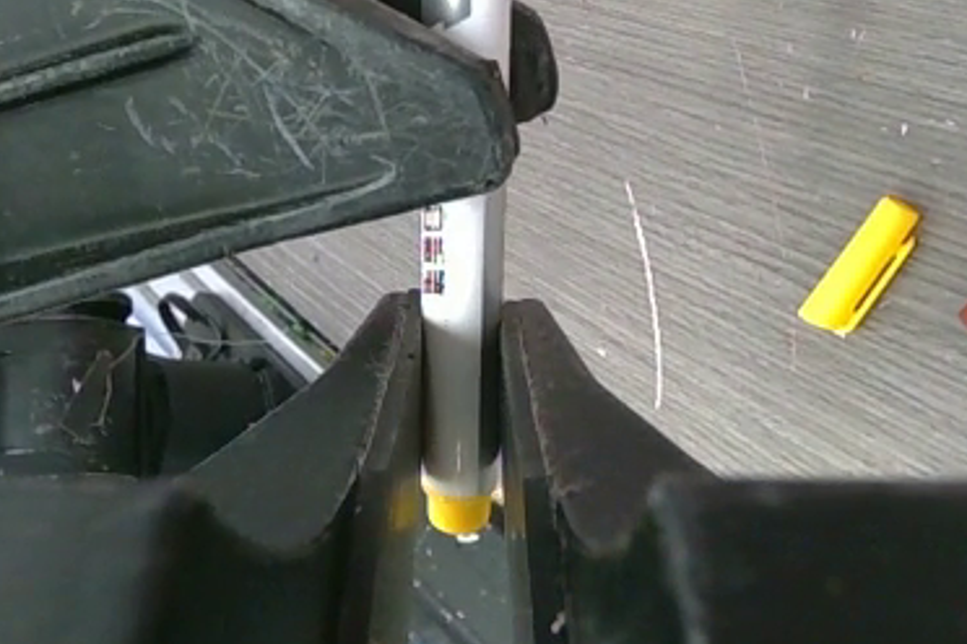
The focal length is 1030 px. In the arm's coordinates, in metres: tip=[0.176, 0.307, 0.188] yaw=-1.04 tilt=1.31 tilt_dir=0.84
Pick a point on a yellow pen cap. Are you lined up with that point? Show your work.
Yellow pen cap: at (882, 242)
Spot straight below the gripper: (462, 318)
Gap right in the picture ≈ -0.017 m, ignoring height (the point only appears right of the landing spot because of the viewpoint)
Gap up in the picture ≈ 0.042 m
Picture right, in the arm's axes = (cos(yaw), sin(yaw)) = (cos(-1.04), sin(-1.04)) = (0.506, -0.862)
Picture up, in the arm's axes = (-sin(yaw), cos(yaw)) = (0.862, 0.506)
Move = gap right × picture right + gap up × picture up = -0.017 × (0.506, -0.862) + 0.042 × (0.862, 0.506) = (0.028, 0.036) m
New position = tip + move = (0.176, 0.307) + (0.028, 0.036) = (0.204, 0.343) m
Length of the move = √(0.028² + 0.036²) = 0.046 m
Lined up (within 0.02 m)? 0.046 ≥ 0.02, so no
